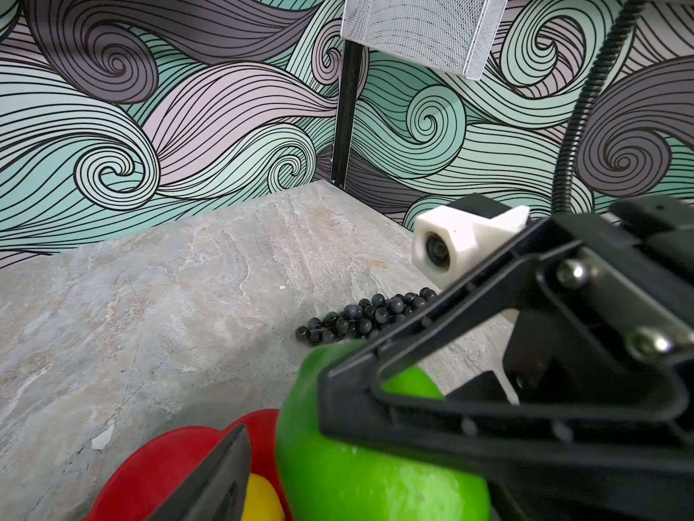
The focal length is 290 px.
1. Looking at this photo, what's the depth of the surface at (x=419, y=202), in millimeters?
That's 682 mm.
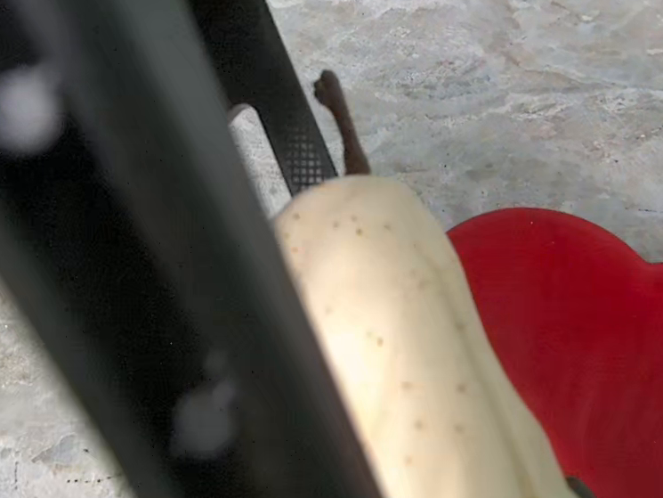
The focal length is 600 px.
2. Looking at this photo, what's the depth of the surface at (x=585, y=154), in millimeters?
That's 329 mm.
